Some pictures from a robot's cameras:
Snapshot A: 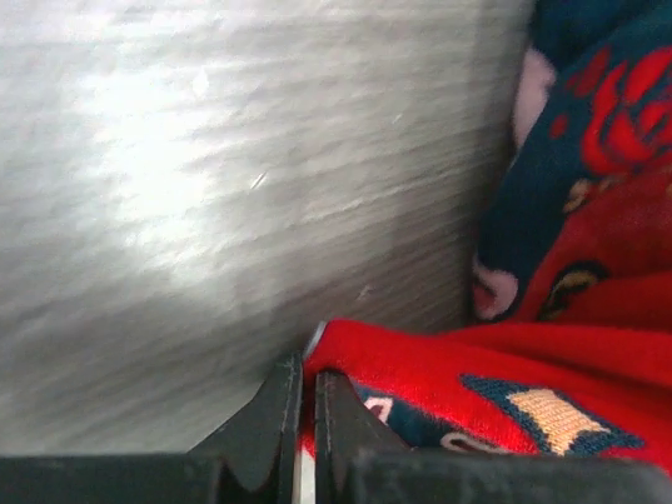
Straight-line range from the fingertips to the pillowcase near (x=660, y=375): 3 inches.
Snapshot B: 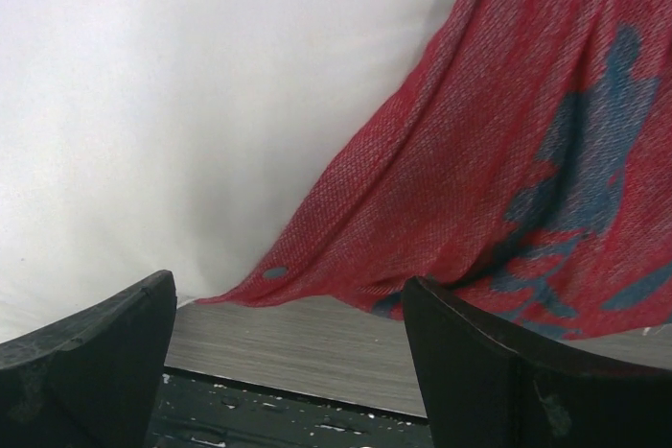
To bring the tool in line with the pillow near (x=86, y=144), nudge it left.
